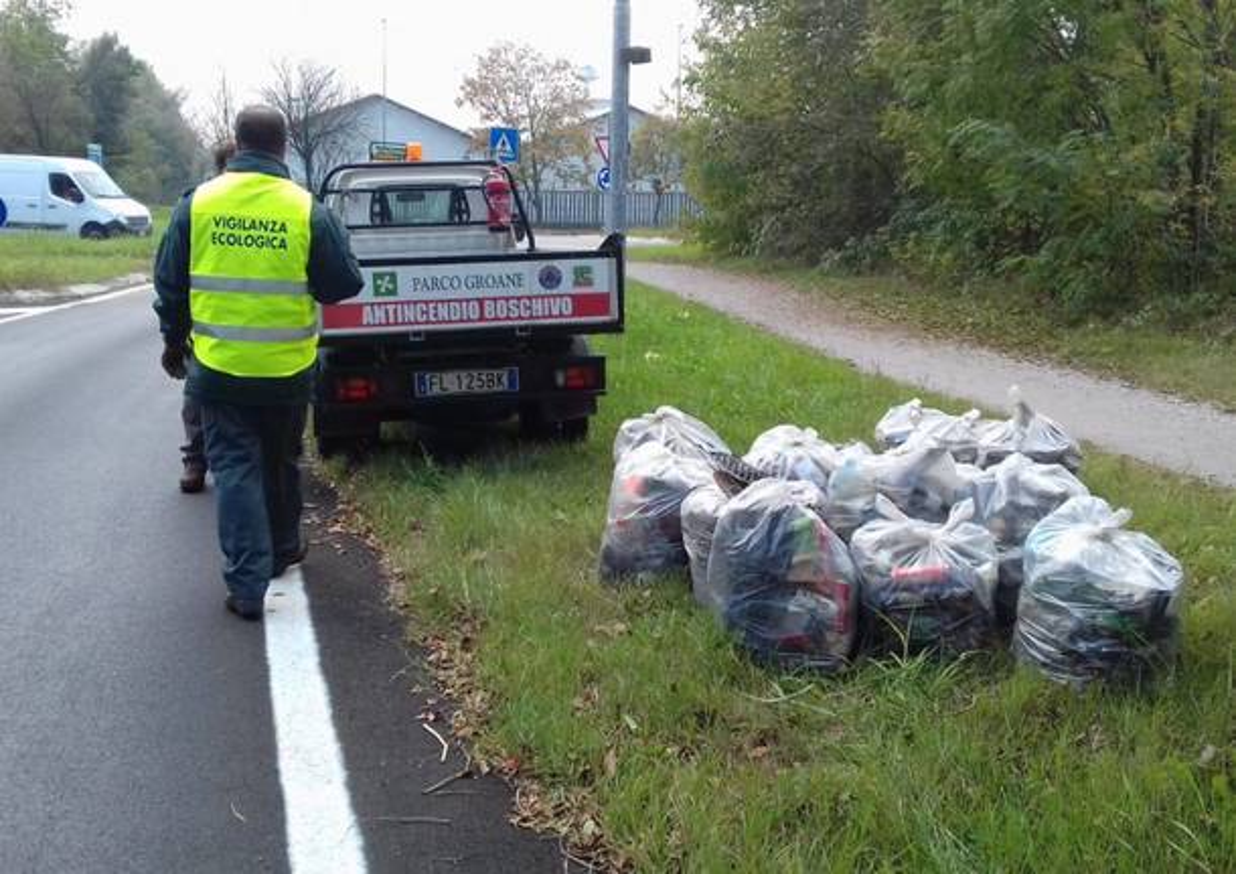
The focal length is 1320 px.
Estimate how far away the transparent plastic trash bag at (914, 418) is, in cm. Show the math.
Opposite edges: (879, 448), (944, 411)
Actual span ≈ 36.7 cm
Span in the image = √((944 − 879)² + (448 − 411)²) = 75 px
Distance = focal length × actual span ÷ span in the image = 1320 × 36.7 ÷ 75 = 645.9 cm
